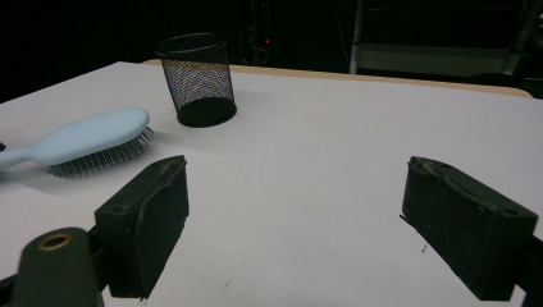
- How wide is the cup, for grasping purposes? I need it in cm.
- roughly 7.4 cm
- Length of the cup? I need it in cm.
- roughly 12.0 cm
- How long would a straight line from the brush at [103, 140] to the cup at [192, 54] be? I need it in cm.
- roughly 12.9 cm
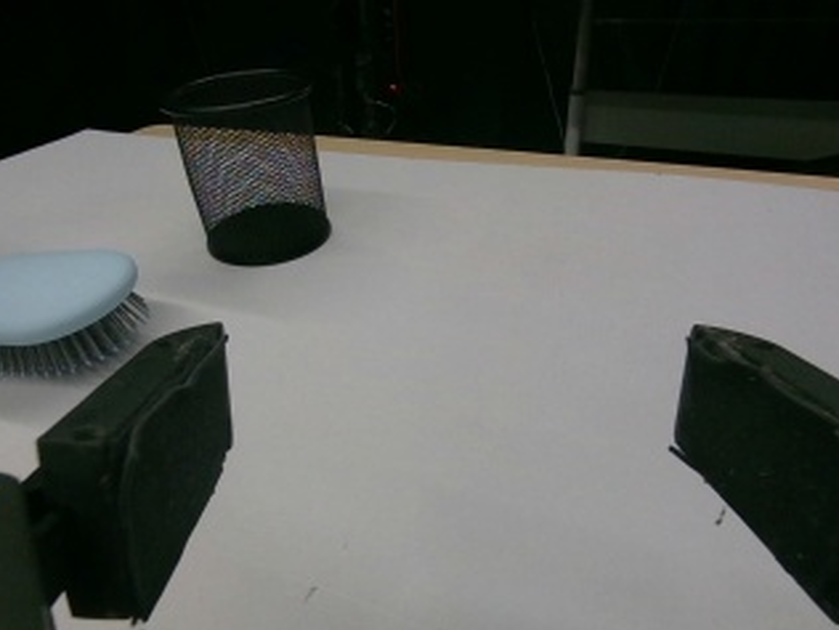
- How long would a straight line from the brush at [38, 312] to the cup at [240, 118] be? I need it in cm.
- roughly 13.9 cm
